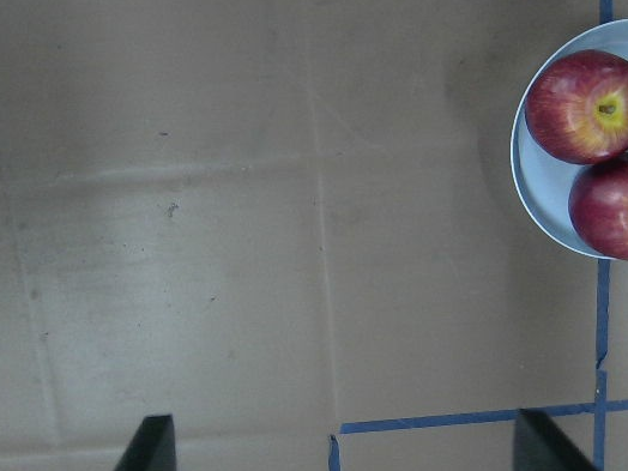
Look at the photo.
In this image, the depth of pixel (579,177) is roughly 44 centimeters.
Pixel (114,113) lies at roughly 43 centimeters from the camera.
Along the camera's viewing axis, pixel (392,82) is 44 centimeters out.
From the viewpoint of this photo, pixel (601,186) is 41 centimeters away.
Pixel (375,364) is at a depth of 48 centimeters.
The z-distance from the camera to pixel (31,402) is 48 centimeters.
